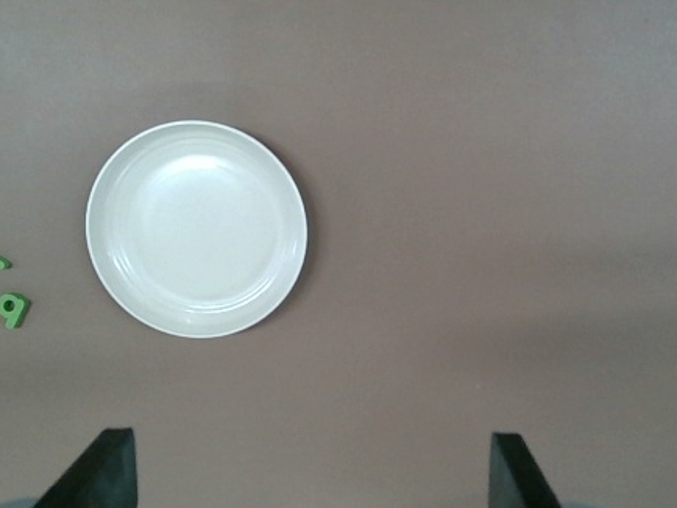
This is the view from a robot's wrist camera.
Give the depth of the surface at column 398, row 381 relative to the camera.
59.6 centimeters.
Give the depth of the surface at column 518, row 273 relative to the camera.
57.2 centimeters.
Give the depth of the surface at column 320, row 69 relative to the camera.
54.0 centimeters.
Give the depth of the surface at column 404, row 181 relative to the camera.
55.8 centimeters.
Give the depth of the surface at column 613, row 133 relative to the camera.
54.5 centimeters.
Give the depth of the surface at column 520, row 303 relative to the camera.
57.8 centimeters.
